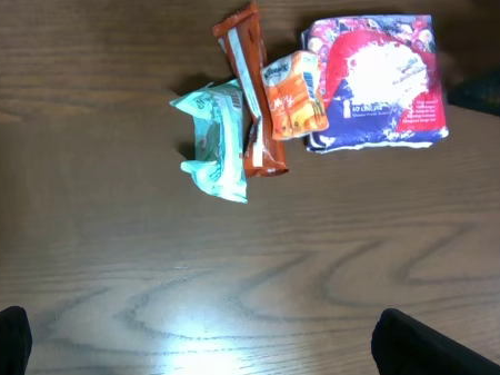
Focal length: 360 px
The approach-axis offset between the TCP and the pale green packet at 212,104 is 0.268 metres.
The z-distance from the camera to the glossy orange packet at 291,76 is 0.324 metres.
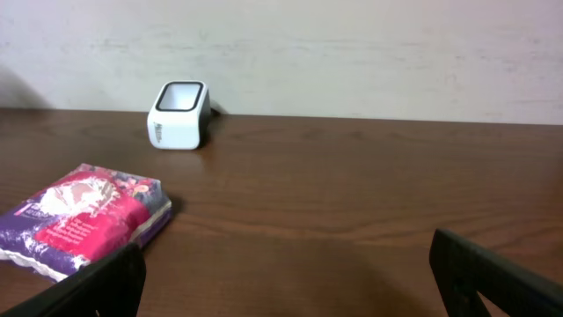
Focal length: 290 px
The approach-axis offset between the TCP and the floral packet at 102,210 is 0.156 metres.
